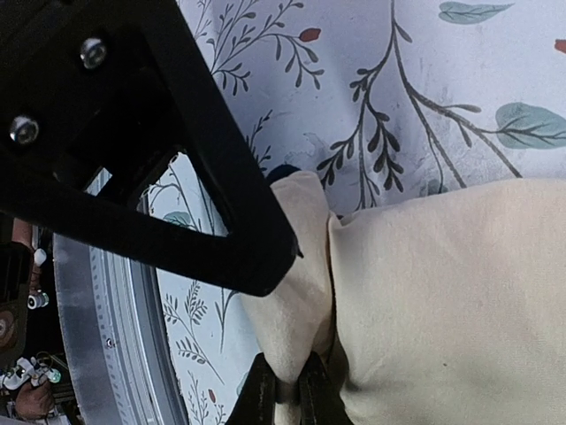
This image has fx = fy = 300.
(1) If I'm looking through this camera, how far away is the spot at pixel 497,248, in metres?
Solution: 0.062 metres
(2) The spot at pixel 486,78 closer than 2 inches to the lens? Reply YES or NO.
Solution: NO
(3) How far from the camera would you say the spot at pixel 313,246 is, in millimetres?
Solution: 86 millimetres
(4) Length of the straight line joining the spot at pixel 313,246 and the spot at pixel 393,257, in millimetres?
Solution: 23 millimetres
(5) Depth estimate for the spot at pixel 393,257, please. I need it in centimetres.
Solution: 7.7 centimetres
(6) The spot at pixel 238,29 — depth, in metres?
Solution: 0.148 metres
